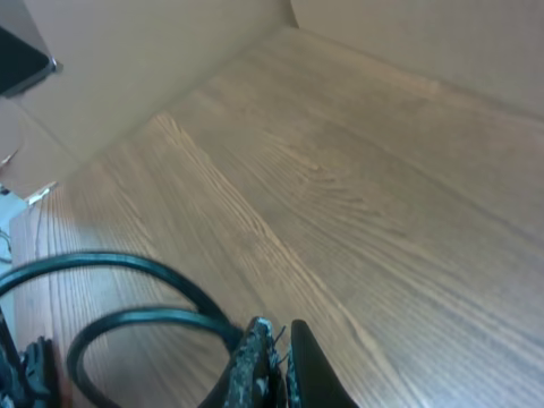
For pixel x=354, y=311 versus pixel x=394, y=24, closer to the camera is pixel x=354, y=311.
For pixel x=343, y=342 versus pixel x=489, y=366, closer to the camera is pixel x=489, y=366.
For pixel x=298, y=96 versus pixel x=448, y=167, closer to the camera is pixel x=448, y=167.
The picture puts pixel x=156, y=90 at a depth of 0.878 m.
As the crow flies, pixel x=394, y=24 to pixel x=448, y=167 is 0.285 m.
